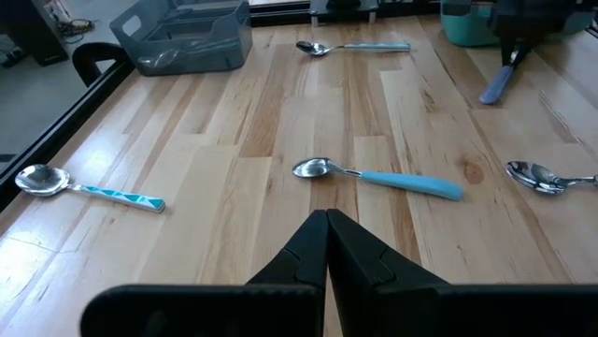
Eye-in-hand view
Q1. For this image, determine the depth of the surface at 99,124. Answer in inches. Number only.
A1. 16.0

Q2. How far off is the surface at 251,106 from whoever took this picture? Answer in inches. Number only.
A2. 15.8

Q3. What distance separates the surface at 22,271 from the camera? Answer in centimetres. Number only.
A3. 25.6

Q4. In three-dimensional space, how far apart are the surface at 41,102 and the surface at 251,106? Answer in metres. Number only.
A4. 2.770

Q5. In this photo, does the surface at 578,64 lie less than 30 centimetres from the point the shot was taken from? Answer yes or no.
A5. no

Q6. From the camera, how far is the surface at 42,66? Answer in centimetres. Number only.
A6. 280.8

